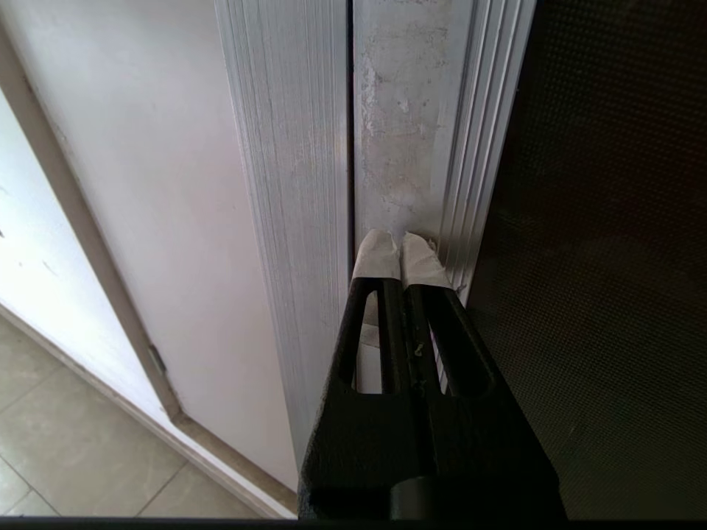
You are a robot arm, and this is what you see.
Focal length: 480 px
> How far does the surface at x=220, y=394 lie from the point of view of this shot, in inches?
Judging by eye, the surface at x=220, y=394 is 38.2in from the camera.
> From this vantage point, how far off is the surface at x=155, y=480, in inches?
Looking through the camera, the surface at x=155, y=480 is about 52.0in away.
> How far is the surface at x=205, y=230 from where the picture was taken, in inches?
Along the camera's viewing axis, the surface at x=205, y=230 is 23.8in out.
> Between the surface at x=210, y=118 and the surface at x=220, y=394, how far is it, in inches?
The distance separating the surface at x=220, y=394 and the surface at x=210, y=118 is roughly 25.9in.
> At what distance from the camera does the surface at x=210, y=118 appear, in inches?
The surface at x=210, y=118 appears at a camera distance of 18.5in.
> At what distance from the camera does the surface at x=112, y=408 appear, in inches?
The surface at x=112, y=408 is at a depth of 58.4in.
> Tell me which of the surface at x=180, y=394 and the surface at x=26, y=347 is more distant from the lens.
From the camera's viewpoint, the farther of the surface at x=180, y=394 and the surface at x=26, y=347 is the surface at x=26, y=347.
